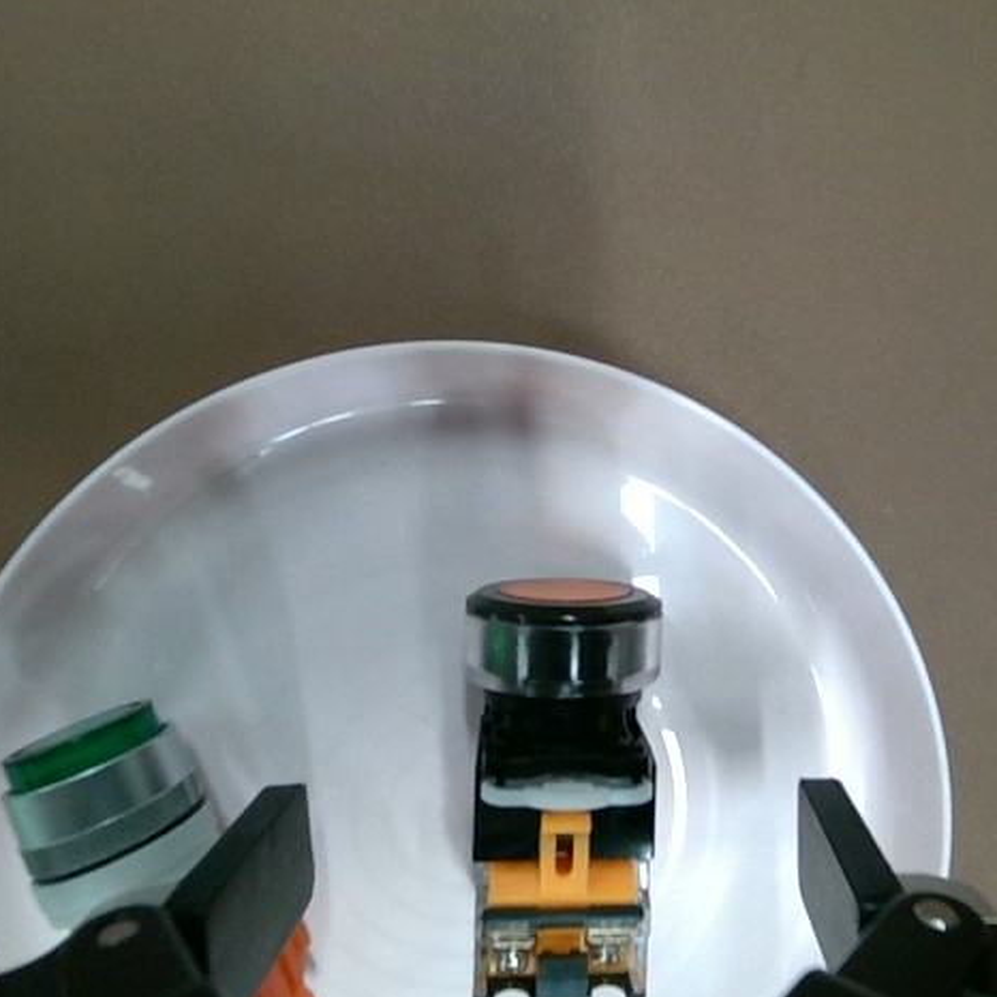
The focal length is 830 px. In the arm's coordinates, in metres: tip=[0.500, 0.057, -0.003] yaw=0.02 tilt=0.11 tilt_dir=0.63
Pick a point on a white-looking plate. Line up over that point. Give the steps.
White-looking plate: pixel (264, 572)
Spot straight below the gripper: (554, 796)
Offset right in the picture: about -0.052 m
Offset up in the picture: about 0.047 m
Picture right, in the arm's axes = (cos(yaw), sin(yaw)) = (cos(0.02), sin(0.02)) = (1.000, 0.020)
Picture up, in the arm's axes = (-sin(yaw), cos(yaw)) = (-0.020, 1.000)
Move = offset right * picture right + offset up * picture up = -0.052 * (1.000, 0.020) + 0.047 * (-0.020, 1.000) = (-0.053, 0.046) m
New position = tip + move = (0.500, 0.057) + (-0.053, 0.046) = (0.447, 0.103) m
Length of the move = sqrt((-0.053)^2 + 0.046^2) = 0.070 m
Lined up already (within 0.02 m)? 0.070 >= 0.02, so no
